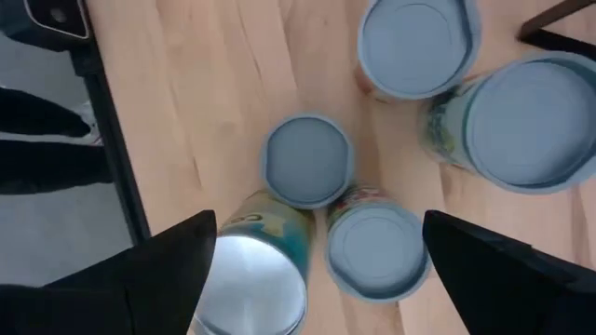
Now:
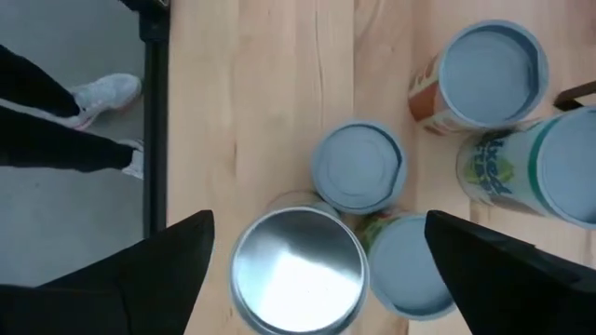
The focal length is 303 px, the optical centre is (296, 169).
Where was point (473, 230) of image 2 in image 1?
on the gripper
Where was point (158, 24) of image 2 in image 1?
[90, 57]
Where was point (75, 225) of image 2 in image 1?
[119, 228]
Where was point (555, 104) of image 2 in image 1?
[520, 38]
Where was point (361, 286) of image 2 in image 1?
[303, 294]
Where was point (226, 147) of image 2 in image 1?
[187, 162]
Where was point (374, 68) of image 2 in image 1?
[310, 47]
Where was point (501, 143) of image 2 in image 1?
[444, 110]
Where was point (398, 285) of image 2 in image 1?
[361, 270]
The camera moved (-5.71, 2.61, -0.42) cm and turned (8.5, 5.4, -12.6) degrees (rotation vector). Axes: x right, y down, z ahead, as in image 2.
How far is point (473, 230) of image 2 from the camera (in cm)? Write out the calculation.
Match in image 1: it moves with the camera, so can't triangulate
Estimated depth ≈ 8.6 cm
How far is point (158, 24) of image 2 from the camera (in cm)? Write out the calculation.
Match in image 1: (90, 57)
Lens distortion: small
With the camera's turn undone = (90, 57) rotated by (-8.5, -5.4, 12.6) degrees = (84, 55)
Parallax in x = 84 - 158 = -74 px
Pixels from centre = 84 - 296 = -212 px
Depth = (focal length · move right - pixels from centre · move ahead) / parallax = (303 · (-5.71) - (-212) · (-0.42)) / (-74) = (-1730.13 - 89.04) / (-74) = -1819.17 / (-74) = 24.6 cm
